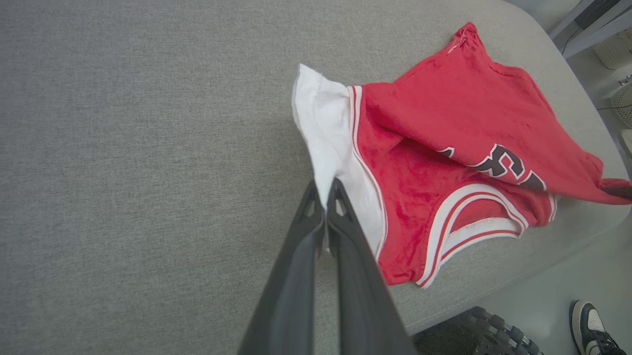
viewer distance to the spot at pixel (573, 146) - 29cm
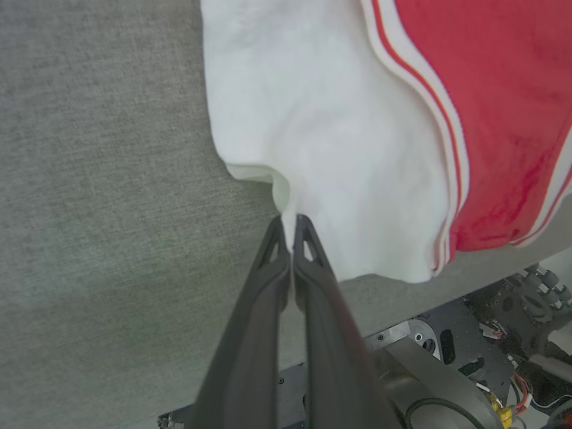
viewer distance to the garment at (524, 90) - 15cm
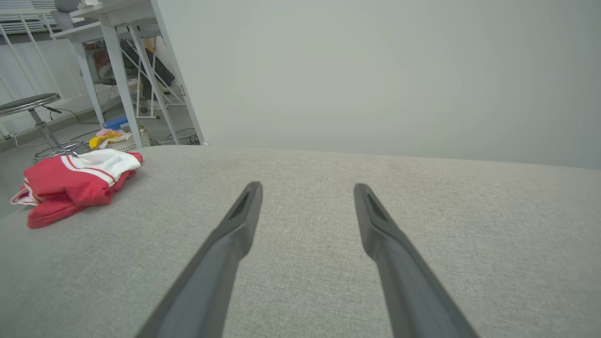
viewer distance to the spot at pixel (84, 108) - 257cm
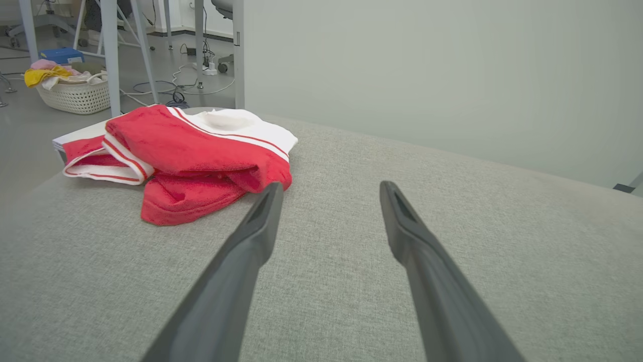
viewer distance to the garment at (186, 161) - 23cm
